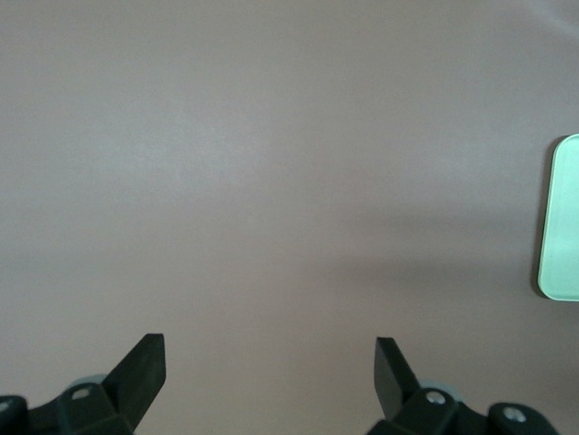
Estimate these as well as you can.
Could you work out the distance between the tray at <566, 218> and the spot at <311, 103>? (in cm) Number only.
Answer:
45
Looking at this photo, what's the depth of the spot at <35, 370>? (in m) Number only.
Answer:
0.62
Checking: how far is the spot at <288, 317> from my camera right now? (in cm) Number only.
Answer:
60
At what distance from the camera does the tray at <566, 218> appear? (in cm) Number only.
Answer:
56
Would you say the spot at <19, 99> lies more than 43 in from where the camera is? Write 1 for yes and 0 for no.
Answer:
0
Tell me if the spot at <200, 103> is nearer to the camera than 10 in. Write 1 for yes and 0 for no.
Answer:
0
